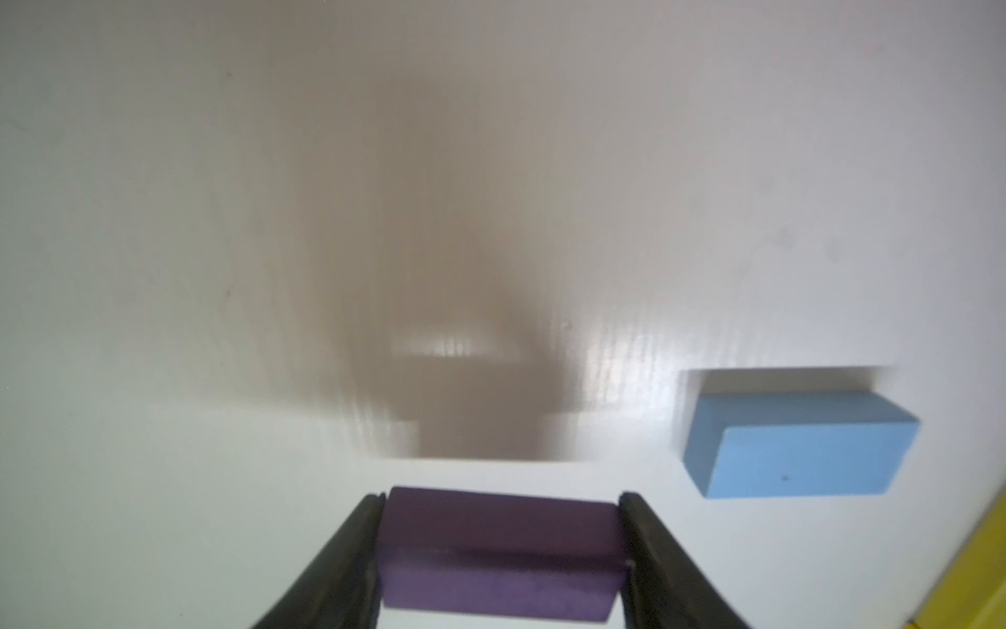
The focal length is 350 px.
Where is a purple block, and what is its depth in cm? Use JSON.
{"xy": [473, 553], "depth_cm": 7.4}
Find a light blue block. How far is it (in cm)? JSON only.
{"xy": [770, 444], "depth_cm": 10.3}
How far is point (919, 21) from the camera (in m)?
0.075
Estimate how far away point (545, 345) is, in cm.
10.5
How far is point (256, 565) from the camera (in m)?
0.139
